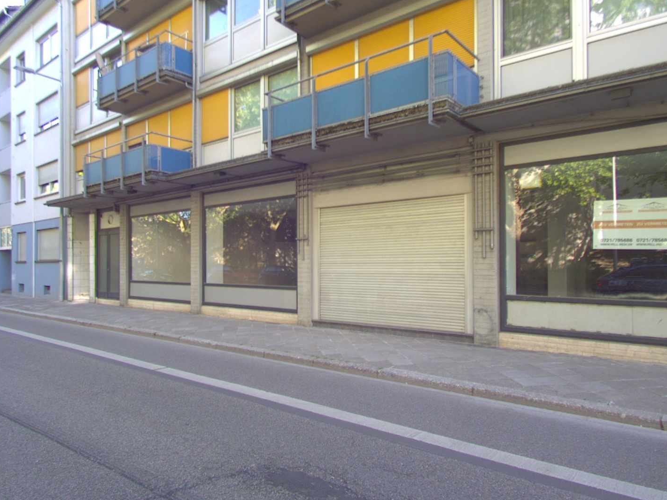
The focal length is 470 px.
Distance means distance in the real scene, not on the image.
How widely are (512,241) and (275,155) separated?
469 centimetres

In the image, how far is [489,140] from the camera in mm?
8187

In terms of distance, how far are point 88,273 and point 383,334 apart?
45.4 feet

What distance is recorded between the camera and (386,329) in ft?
30.5

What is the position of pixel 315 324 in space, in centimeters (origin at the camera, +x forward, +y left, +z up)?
(1036, 40, -160)

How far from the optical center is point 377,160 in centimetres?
944

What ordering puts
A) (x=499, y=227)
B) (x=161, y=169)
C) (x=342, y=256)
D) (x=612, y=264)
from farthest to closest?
(x=612, y=264), (x=161, y=169), (x=342, y=256), (x=499, y=227)

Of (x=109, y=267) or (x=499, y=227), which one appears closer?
(x=499, y=227)

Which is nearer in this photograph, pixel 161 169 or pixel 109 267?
pixel 161 169

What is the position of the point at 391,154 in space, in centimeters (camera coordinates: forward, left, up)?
(928, -110, 180)

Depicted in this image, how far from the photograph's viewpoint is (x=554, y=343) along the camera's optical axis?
25.1 ft

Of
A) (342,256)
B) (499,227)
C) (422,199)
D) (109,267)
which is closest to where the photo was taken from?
(499,227)

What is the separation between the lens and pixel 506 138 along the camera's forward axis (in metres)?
8.09

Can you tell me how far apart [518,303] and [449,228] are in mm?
1689

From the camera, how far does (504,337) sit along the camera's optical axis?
8.06 metres

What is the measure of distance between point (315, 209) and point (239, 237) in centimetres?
952

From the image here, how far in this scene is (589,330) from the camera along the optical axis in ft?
24.2

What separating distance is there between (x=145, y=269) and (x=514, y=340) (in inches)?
481

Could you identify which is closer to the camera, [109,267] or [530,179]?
[530,179]

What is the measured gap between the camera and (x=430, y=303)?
8869mm

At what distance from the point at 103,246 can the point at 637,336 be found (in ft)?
51.4

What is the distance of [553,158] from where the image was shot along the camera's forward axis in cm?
776

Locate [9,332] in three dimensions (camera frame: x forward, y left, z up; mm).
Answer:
(10661, 7853, -1937)
